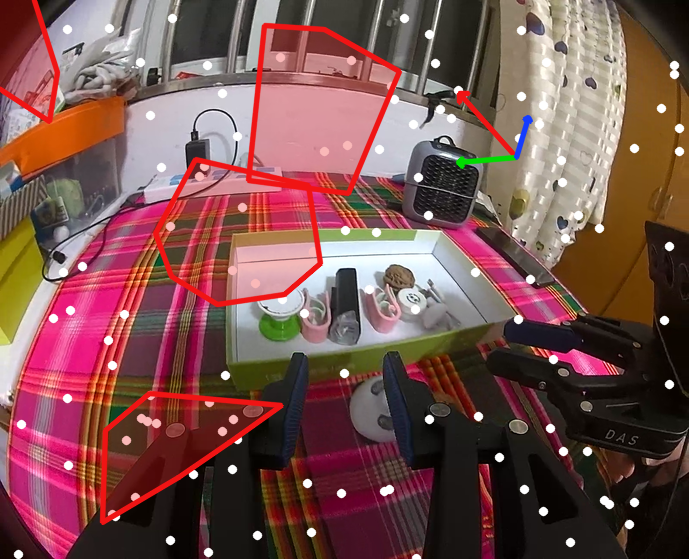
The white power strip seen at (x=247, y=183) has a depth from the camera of 39.9 centimetres.
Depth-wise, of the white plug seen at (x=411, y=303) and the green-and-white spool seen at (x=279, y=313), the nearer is the green-and-white spool.
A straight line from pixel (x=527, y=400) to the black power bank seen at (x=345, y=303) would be 18.6 centimetres long.
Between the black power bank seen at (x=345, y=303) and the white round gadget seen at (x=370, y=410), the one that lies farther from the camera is the black power bank.
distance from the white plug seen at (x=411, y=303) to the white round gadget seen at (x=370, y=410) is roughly 10.7 centimetres
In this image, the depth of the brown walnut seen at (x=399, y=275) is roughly 24.2 centimetres.
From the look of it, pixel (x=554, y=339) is 14.0 centimetres from the camera.
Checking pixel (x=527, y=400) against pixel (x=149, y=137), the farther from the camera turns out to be pixel (x=149, y=137).
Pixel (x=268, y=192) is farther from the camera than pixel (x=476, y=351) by 20.1 centimetres.
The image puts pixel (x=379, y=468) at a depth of 13.6 centimetres.
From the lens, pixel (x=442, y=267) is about 31.3 centimetres away.
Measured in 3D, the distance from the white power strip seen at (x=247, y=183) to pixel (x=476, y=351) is 41.0 centimetres.
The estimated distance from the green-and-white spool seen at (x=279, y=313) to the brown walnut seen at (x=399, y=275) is 12.0 centimetres.
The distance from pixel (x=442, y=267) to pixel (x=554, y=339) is 18.6 centimetres.
